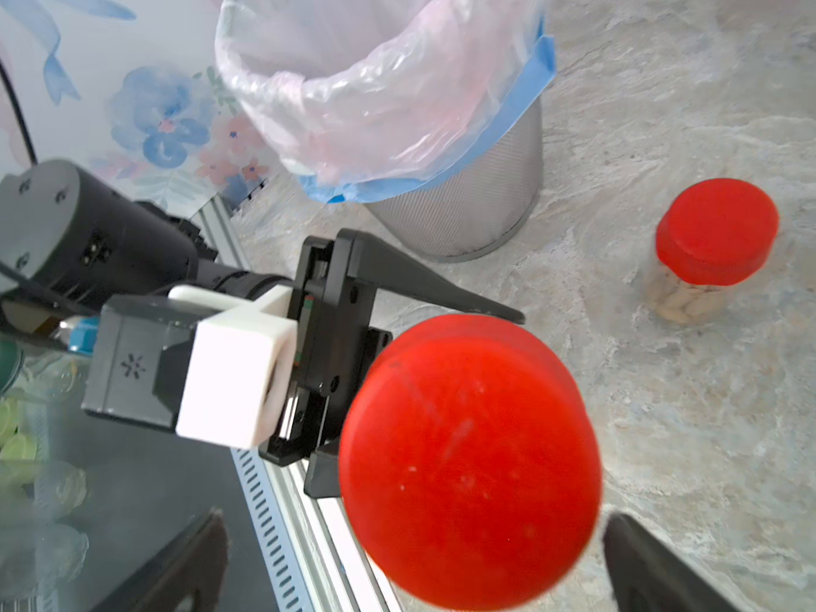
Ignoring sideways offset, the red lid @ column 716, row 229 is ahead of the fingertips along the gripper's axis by 21.3 centimeters.
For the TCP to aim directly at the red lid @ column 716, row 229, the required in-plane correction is 20.9 centimeters to the right and 1.1 centimeters up.
